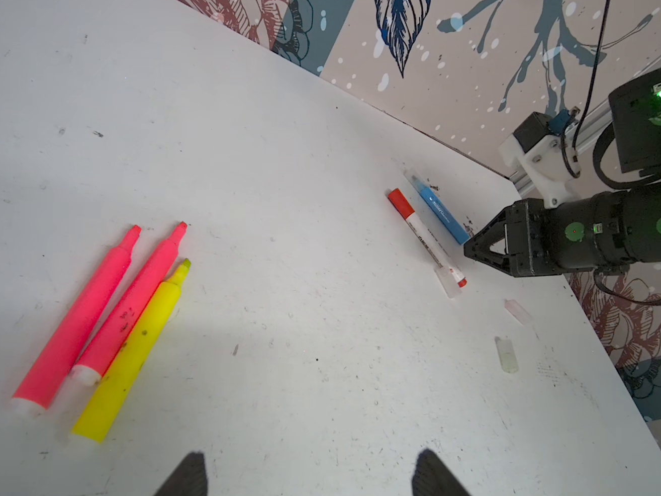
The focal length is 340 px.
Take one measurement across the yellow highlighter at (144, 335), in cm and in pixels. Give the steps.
True size ≈ 11.5 cm
Edges: (86, 437), (188, 260)
Apparent size = √((188 - 86)² + (437 - 260)²) = 204 px
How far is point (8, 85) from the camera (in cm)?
24.8
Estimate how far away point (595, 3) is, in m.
0.539
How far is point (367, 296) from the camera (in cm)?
33.9
